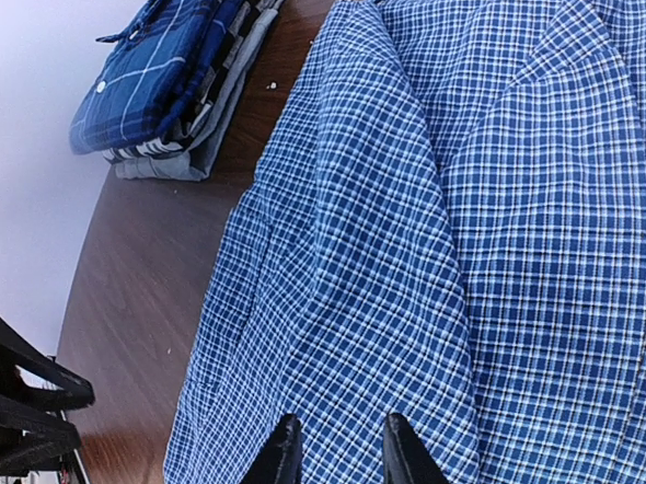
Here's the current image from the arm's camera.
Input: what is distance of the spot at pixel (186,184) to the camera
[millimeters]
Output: Approximately 332 mm.
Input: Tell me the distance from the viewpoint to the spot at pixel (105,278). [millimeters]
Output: Approximately 416 mm.
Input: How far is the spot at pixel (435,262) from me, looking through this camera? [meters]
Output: Approximately 0.144 m.
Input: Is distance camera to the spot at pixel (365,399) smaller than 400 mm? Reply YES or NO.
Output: YES.
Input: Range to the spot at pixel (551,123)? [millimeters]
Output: Approximately 134 mm.
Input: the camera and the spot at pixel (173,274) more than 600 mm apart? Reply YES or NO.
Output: NO.
